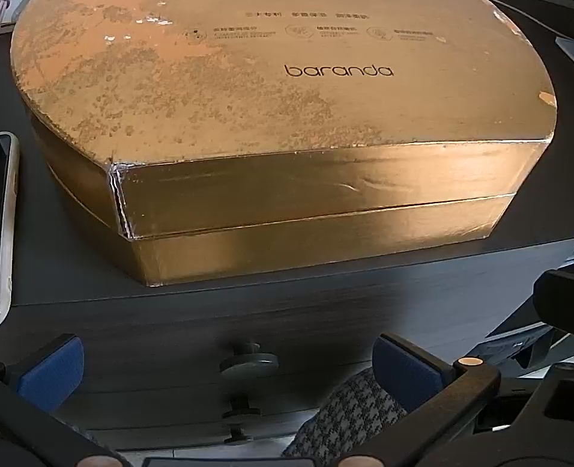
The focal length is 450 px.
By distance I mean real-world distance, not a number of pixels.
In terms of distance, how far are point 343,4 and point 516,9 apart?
1.570 ft

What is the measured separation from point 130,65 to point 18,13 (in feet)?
1.086

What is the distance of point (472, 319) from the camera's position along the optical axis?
0.381 m

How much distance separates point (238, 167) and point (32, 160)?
190 mm

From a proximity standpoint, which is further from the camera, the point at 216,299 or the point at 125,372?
the point at 125,372

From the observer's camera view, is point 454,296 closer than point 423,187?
No

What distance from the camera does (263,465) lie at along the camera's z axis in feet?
0.200

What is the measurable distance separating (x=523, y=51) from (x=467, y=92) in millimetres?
96

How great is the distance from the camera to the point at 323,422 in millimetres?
421

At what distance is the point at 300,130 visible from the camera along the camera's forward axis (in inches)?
7.18

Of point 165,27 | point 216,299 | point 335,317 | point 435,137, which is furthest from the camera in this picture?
point 335,317

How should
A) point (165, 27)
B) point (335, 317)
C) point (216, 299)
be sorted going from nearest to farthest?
point (165, 27)
point (216, 299)
point (335, 317)

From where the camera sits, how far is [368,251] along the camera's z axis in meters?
0.257

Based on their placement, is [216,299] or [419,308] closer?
[216,299]

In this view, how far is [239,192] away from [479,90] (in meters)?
0.145

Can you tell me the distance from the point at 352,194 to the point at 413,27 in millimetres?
126

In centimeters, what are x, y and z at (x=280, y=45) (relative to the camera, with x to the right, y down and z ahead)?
(-0.2, -9.7, 21.7)

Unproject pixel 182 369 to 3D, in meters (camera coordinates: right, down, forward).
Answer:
(-0.079, 0.107, 0.328)

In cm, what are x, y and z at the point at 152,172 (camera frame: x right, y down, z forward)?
(-5.3, -2.4, 16.8)

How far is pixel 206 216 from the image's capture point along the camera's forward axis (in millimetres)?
198

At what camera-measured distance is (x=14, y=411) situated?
68 millimetres

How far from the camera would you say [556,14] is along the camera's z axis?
59.0 centimetres

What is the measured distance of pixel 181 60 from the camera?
0.201m
